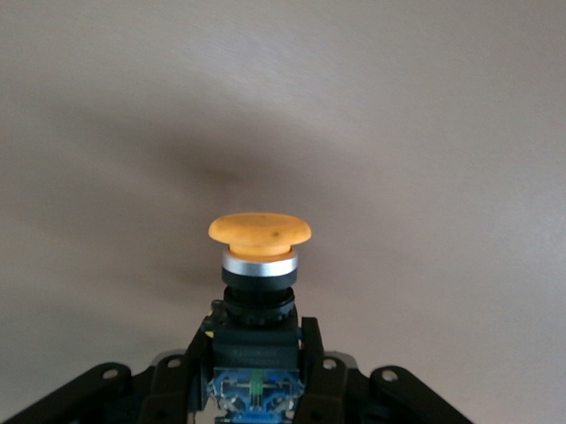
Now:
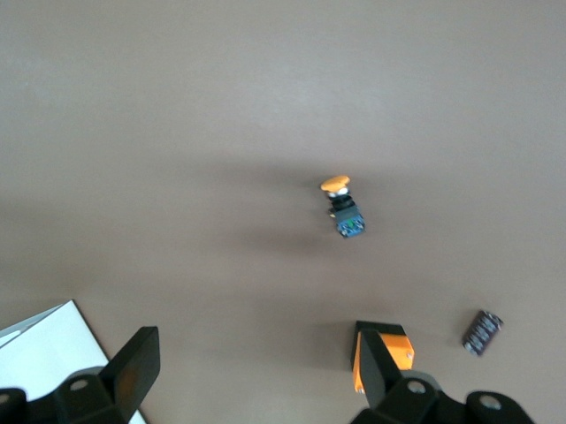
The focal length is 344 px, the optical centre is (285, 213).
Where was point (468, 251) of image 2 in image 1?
[469, 405]
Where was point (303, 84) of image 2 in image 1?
[342, 43]
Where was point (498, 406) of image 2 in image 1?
on the gripper
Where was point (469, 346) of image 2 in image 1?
out of view
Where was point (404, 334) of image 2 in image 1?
out of view
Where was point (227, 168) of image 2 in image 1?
[121, 149]
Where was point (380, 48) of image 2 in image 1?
[502, 42]
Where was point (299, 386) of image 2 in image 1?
out of view
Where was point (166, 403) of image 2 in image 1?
out of view
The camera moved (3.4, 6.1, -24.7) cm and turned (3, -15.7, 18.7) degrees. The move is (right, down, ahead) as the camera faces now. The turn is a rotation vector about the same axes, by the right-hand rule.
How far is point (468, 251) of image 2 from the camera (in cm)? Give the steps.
In image 1: (469, 405)
Lens distortion: small
With the camera's turn undone = (469, 405) rotated by (-3, 15.7, -18.7) degrees = (702, 374)
Disparity in x = 702 - 468 = 234 px
Pixels from centre = 702 - 285 = 417 px
Depth = (focal length * move right - pixels from centre * move ahead) / disparity = (344 * 3.4 - 417 * (-24.7)) / 234 = (1169.6 - (-10299.9)) / 234 = 11469.5 / 234 = 49.0 cm
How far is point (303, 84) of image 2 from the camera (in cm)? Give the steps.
In image 1: (342, 43)
Lens distortion: small
With the camera's turn undone = (342, 43) rotated by (-3, 15.7, -18.7) degrees = (382, 30)
Disparity in x = 382 - 303 = 79 px
Pixels from centre = 382 - 285 = 97 px
Depth = (focal length * move right - pixels from centre * move ahead) / disparity = (344 * 3.4 - 97 * (-24.7)) / 79 = (1169.6 - (-2395.9)) / 79 = 3565.5 / 79 = 45.1 cm
